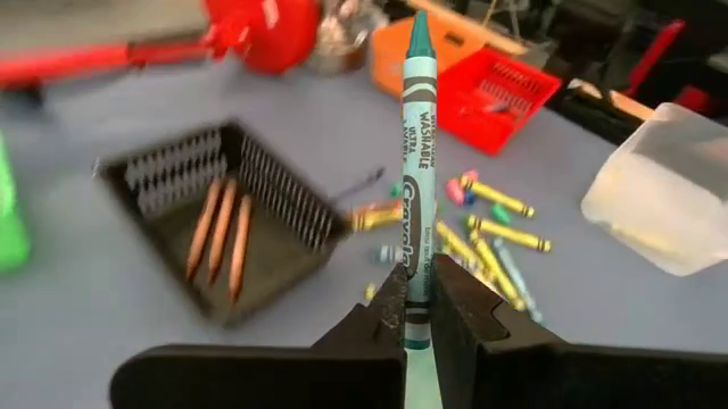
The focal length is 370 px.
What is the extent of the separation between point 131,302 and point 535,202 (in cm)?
36.9

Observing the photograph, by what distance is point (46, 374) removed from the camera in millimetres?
210

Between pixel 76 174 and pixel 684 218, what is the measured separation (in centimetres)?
51.7

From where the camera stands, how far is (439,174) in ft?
1.274

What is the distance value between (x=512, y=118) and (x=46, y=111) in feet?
1.712

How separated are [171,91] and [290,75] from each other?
14.1cm

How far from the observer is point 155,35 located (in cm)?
47.7

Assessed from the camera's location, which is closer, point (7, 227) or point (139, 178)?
point (7, 227)

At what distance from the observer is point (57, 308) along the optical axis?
0.771 ft

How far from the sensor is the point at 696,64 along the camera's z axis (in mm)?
653

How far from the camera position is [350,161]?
1.244 ft

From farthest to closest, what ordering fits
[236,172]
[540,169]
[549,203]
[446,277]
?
[540,169] > [549,203] > [236,172] > [446,277]

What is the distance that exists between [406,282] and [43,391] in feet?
0.791

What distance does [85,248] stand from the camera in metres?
0.266

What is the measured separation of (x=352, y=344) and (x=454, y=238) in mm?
278

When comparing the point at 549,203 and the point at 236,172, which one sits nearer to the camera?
the point at 236,172

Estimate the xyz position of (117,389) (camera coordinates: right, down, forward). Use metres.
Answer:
(-0.025, 0.018, 0.037)

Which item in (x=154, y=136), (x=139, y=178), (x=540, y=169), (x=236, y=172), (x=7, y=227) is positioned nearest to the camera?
(x=7, y=227)

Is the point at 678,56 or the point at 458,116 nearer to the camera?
the point at 458,116

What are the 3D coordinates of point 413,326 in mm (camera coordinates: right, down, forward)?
(11, 29, 89)

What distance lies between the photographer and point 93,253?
264 millimetres

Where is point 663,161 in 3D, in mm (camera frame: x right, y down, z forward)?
(367, -58, 451)

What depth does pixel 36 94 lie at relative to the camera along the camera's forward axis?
35.1 cm
